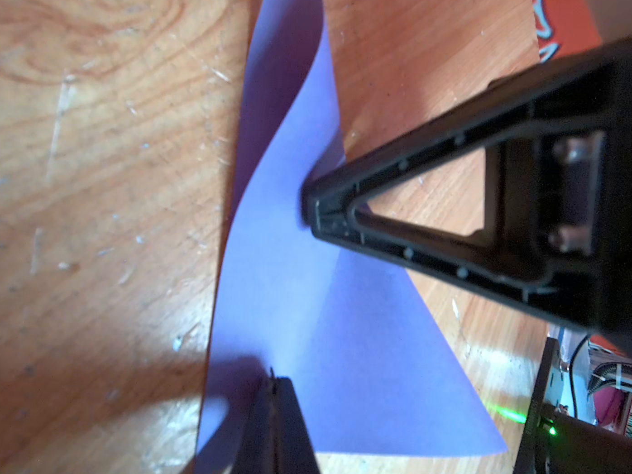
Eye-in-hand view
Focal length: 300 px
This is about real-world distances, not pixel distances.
How far is the point at 143,379 from the point at 57,420? Answer: ~1.7cm
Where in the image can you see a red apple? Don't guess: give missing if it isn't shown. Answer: missing
